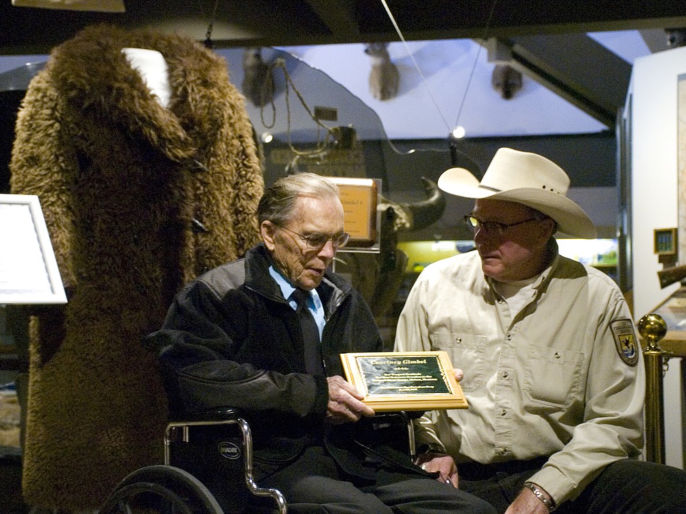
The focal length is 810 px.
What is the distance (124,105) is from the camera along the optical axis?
2900 millimetres

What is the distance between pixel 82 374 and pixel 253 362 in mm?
836

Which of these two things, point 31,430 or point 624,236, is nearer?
point 31,430

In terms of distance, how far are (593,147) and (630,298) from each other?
0.84 meters

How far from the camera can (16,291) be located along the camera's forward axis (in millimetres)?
2497

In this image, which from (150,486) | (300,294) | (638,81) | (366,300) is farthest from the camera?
(638,81)

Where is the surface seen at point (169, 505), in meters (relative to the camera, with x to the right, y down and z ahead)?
(-0.55, 0.79, 2.55)

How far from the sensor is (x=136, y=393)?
2973 mm

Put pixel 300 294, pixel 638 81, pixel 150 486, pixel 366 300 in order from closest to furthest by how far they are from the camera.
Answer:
pixel 150 486 → pixel 300 294 → pixel 366 300 → pixel 638 81

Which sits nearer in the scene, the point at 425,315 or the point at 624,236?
the point at 425,315

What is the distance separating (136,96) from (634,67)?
278 centimetres

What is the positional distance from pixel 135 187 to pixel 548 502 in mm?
1796

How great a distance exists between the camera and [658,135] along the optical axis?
4.31 meters

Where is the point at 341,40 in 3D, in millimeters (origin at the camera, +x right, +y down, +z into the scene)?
(-8, -1153, 4290)

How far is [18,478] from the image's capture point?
350 cm

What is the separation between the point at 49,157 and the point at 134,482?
4.16 feet

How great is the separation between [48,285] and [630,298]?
3.11 meters

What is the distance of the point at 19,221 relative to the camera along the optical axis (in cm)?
260

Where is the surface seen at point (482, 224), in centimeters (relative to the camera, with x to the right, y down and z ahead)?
(48, -11, 275)

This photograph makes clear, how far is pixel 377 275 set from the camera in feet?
12.1

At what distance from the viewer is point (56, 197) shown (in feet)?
9.38

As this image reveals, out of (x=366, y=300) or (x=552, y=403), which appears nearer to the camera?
(x=552, y=403)

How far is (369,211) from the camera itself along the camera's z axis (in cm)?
351
